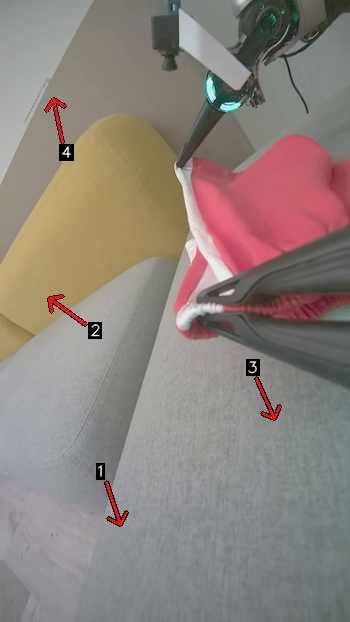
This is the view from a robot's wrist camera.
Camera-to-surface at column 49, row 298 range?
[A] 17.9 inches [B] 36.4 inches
B
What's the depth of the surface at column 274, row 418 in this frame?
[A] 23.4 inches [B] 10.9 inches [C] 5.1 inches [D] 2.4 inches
C
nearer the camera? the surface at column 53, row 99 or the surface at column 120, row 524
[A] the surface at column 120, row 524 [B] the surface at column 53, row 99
A
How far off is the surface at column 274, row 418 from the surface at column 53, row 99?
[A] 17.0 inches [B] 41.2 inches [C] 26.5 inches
B
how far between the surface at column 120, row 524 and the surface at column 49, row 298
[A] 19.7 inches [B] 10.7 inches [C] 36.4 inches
C
